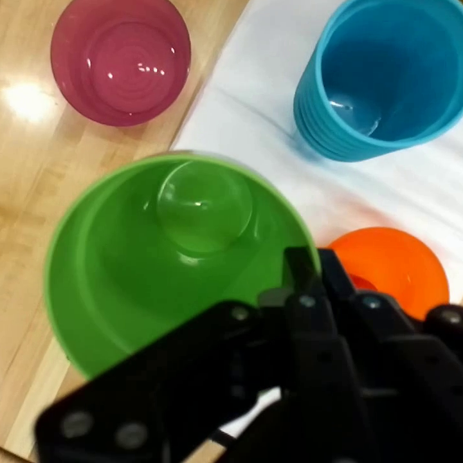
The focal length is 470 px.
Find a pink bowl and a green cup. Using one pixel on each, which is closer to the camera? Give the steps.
Pink bowl: at (121, 47), depth ~ 44.3 cm
Green cup: at (175, 233), depth ~ 25.1 cm
Comparison: 25.1 < 44.3
Closer to the camera: green cup
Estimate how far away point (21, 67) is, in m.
0.454
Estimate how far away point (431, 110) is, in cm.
24.5
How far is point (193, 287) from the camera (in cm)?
23.6
